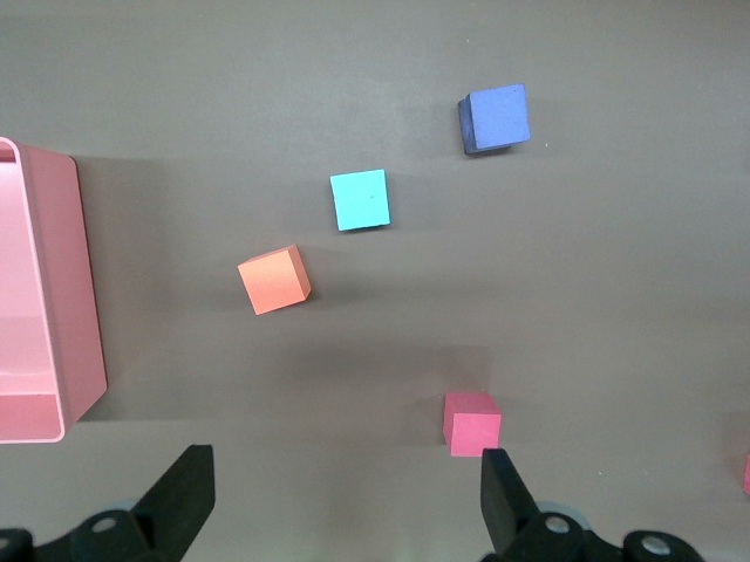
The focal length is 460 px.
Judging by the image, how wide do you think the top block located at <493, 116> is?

7.2 centimeters.

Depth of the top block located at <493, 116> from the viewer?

47.7 centimeters.

